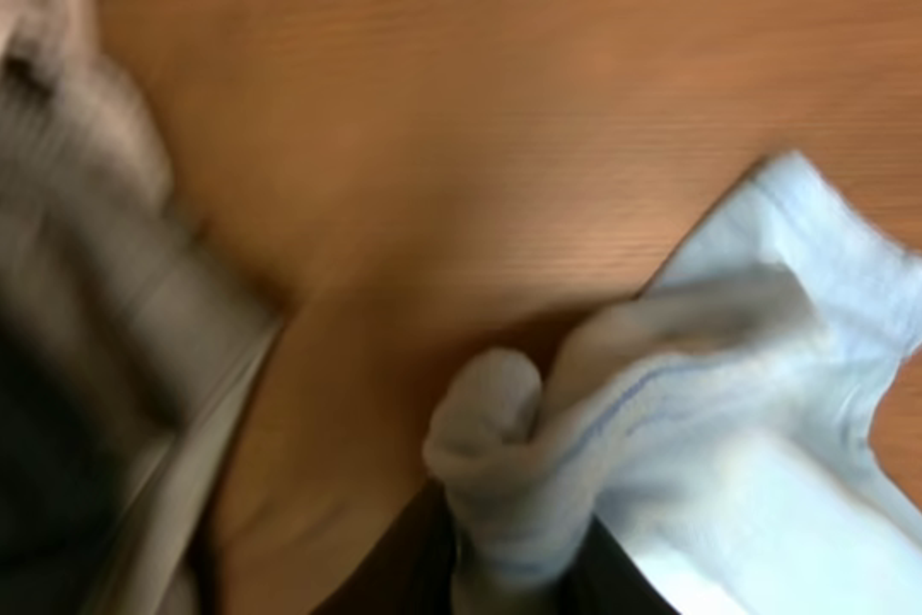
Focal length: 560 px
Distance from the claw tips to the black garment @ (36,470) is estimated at 0.11 m.
